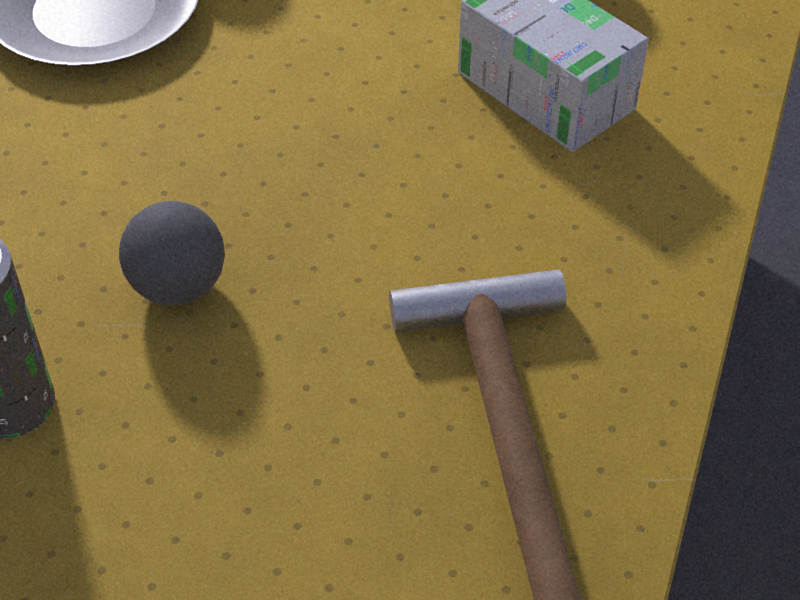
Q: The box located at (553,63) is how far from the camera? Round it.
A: 94 centimeters
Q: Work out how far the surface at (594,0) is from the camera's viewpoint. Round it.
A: 109 centimeters
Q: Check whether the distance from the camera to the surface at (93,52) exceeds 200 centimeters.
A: no
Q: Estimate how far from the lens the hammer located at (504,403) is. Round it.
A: 80 centimeters
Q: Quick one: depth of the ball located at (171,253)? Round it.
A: 83 centimeters
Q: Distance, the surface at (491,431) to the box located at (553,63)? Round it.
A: 28 centimeters
